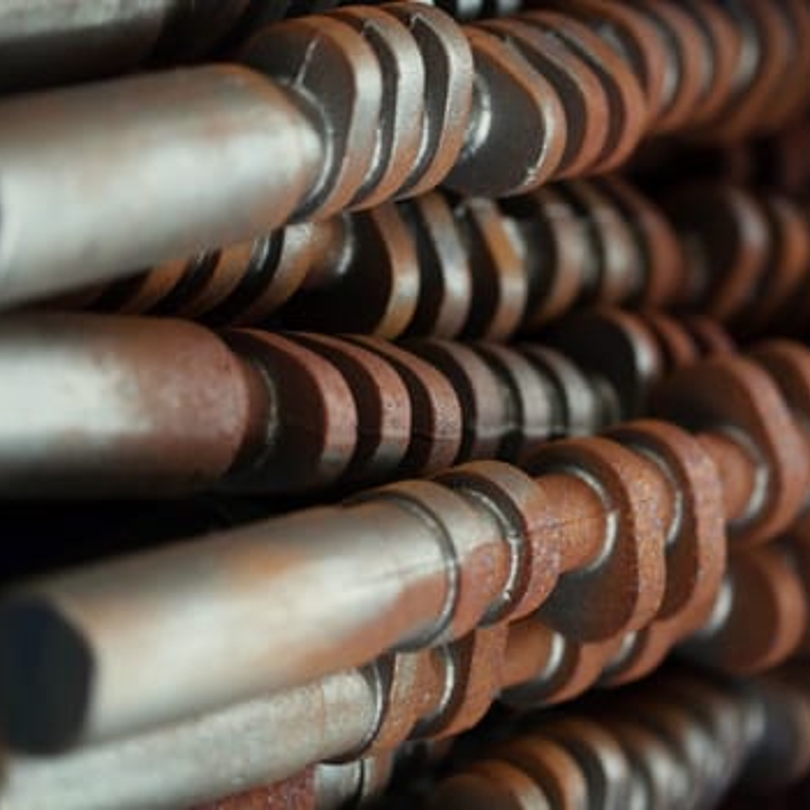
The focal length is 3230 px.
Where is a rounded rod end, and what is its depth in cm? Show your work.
Location: (31, 669)
Edge pixels: (10, 598), (54, 750)
Apparent size = sqrt((54 - 10)**2 + (750 - 598)**2) = 158 px
True size ~ 3.4 cm
Depth = focal length * true size / apparent size = 3230 * 3.4 / 158 = 69.5 cm
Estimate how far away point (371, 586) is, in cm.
74.1
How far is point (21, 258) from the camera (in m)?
0.689
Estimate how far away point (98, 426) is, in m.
0.742
